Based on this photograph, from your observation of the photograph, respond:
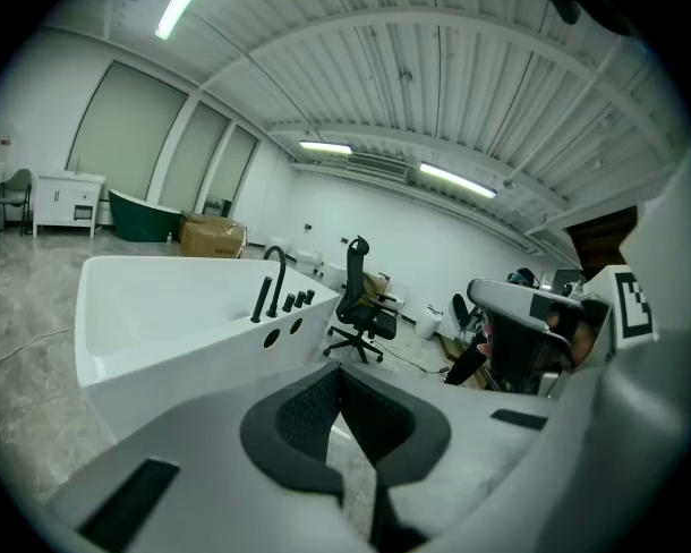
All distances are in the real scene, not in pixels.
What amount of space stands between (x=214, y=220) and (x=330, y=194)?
9.525 feet

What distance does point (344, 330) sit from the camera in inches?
88.39

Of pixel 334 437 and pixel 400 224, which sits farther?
pixel 400 224

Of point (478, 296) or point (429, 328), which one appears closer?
point (478, 296)

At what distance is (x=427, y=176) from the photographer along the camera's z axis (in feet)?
10.138

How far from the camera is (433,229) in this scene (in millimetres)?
3513

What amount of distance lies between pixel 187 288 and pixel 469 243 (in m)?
4.499

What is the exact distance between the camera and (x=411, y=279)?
12.124 feet

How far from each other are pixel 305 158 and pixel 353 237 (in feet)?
9.102

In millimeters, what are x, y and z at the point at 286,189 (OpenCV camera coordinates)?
(-1741, -2580, 4603)

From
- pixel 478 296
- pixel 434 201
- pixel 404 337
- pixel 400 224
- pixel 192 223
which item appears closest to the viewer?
pixel 478 296

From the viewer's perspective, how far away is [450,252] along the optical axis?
11.198ft

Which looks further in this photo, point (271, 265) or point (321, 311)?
point (271, 265)

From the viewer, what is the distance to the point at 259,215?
13.910 ft

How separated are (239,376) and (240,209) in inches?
167.62

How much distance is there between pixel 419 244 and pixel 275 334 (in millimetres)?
3616

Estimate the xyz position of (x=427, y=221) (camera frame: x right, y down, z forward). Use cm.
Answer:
(183.4, -122.9, 354.7)

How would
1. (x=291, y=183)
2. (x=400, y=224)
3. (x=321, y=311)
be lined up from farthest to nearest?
(x=291, y=183)
(x=400, y=224)
(x=321, y=311)

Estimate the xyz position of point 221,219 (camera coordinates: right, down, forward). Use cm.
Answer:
(-206.1, -97.1, 240.2)

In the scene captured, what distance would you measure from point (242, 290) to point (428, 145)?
116.82 inches

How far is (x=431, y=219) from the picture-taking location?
11.552ft

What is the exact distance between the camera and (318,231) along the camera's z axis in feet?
14.552

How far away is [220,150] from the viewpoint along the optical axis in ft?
8.312
